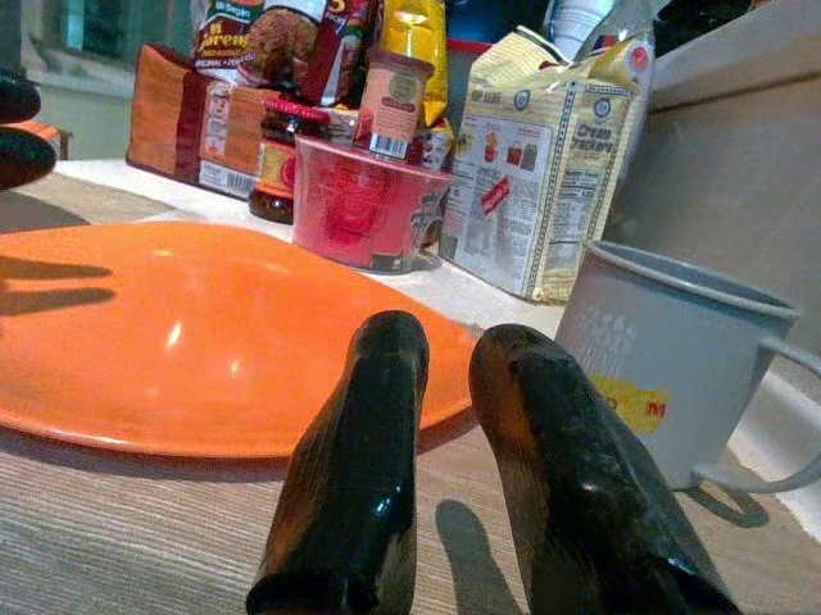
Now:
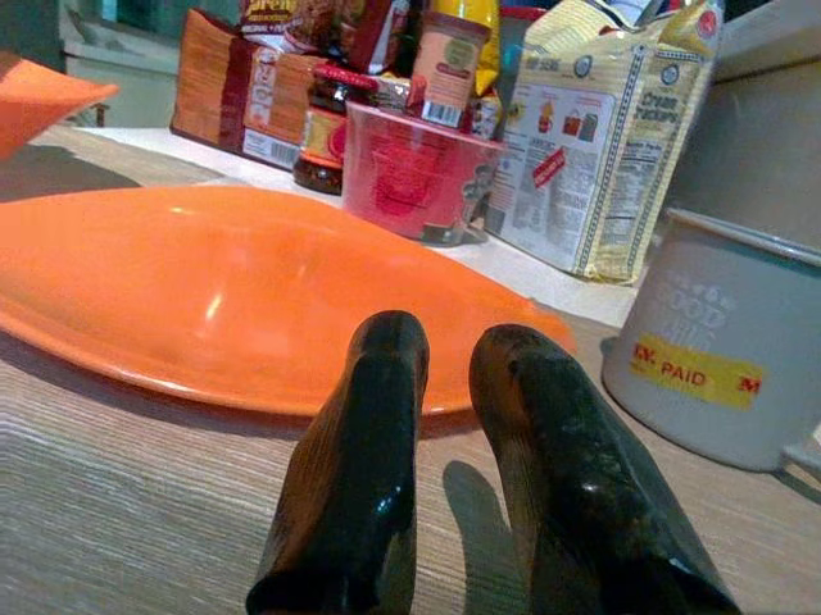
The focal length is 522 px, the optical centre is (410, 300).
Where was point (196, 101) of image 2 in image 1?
[152, 134]
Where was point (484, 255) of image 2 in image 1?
[435, 281]
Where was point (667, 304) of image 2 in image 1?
[582, 333]
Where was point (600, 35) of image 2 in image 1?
[540, 69]
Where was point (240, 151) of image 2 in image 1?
[197, 182]
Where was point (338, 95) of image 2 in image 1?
[290, 128]
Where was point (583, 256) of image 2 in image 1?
[530, 280]
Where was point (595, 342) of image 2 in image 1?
hidden
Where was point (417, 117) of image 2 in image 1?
[365, 149]
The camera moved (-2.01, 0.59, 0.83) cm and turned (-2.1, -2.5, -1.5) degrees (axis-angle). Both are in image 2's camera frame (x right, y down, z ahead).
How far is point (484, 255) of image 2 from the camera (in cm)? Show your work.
Same point in image 1: (435, 281)
Lens distortion: small
With the camera's turn undone = (435, 281) rotated by (2.1, 2.5, 1.5) degrees = (459, 263)
Shift in x = 459 - 484 = -25 px
Pixels from centre = 459 - 410 = 49 px
Depth = (focal length * move right - pixels from centre * move ahead) / shift = (522 * (-2.01) - 49 * 0.83) / (-25) = (-1049.22 - 40.67) / (-25) = -1089.89 / (-25) = 43.6 cm
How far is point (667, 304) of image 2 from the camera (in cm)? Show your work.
Same point in image 1: (582, 333)
Lens distortion: small
With the camera's turn undone = (582, 333) rotated by (2.1, 2.5, 1.5) degrees = (607, 319)
Shift in x = 607 - 667 = -60 px
Pixels from centre = 607 - 410 = 197 px
Depth = (focal length * move right - pixels from centre * move ahead) / shift = (522 * (-2.01) - 197 * 0.83) / (-60) = (-1049.22 - 163.51) / (-60) = -1212.73 / (-60) = 20.2 cm
